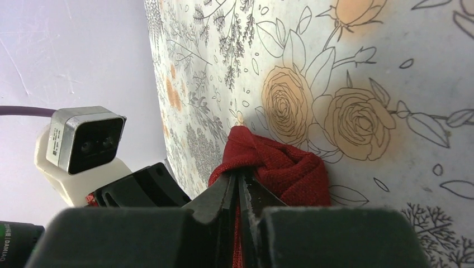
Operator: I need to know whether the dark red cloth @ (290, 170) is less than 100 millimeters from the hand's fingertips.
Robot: Yep
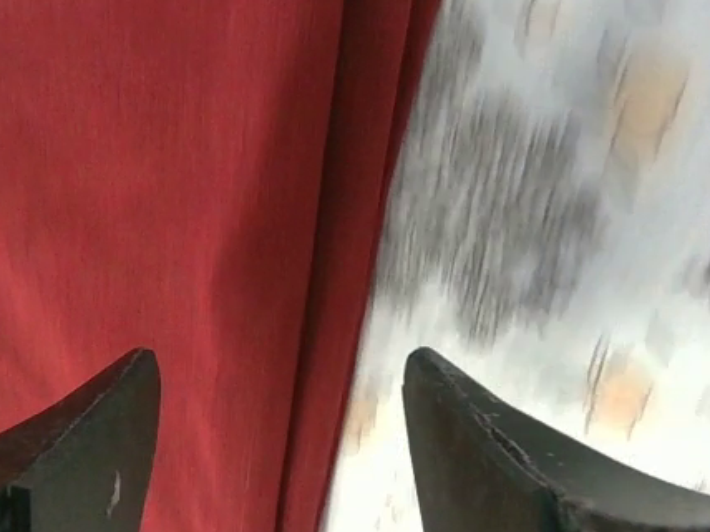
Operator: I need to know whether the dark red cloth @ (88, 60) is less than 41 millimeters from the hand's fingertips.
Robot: Nope
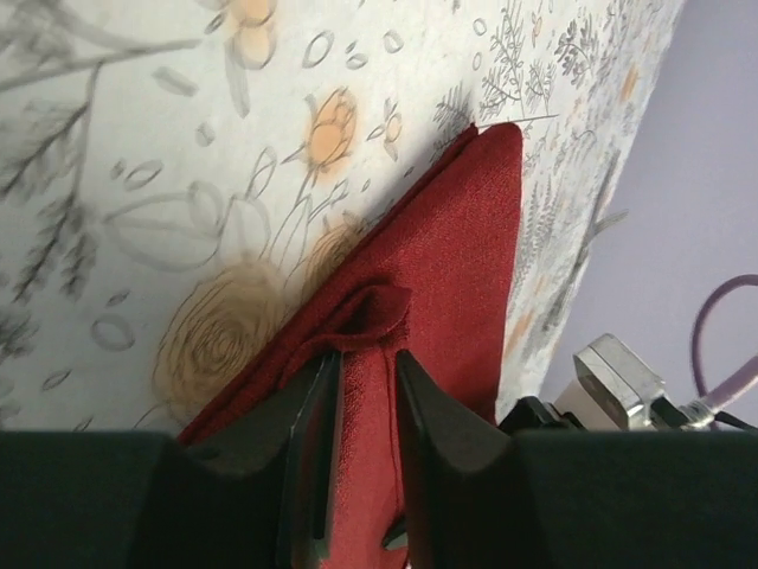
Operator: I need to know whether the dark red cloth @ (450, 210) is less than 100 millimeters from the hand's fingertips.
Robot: Yep
